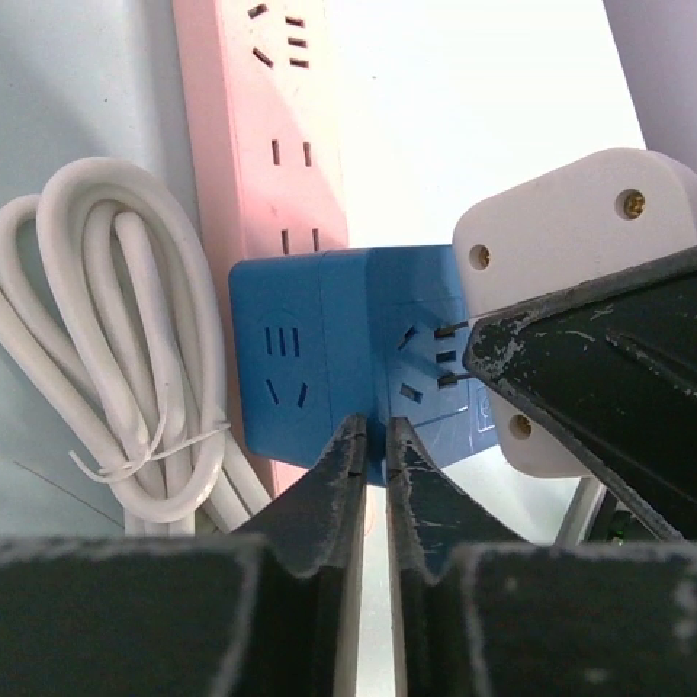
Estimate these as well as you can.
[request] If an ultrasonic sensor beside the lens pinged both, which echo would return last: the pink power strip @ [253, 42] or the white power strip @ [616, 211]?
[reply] the pink power strip
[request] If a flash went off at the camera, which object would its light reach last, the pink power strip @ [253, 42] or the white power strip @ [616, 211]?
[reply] the pink power strip
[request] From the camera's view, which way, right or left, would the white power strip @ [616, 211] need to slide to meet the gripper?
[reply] left
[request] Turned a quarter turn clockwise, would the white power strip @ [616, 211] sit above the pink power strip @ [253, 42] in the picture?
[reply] no
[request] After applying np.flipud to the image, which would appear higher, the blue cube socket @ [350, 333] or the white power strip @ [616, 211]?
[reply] the blue cube socket
